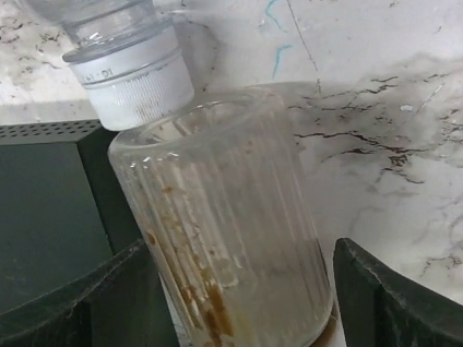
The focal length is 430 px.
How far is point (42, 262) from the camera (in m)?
0.168
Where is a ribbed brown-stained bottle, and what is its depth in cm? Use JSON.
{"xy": [225, 211], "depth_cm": 11.3}
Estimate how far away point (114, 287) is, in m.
0.107
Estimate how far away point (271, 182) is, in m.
0.116
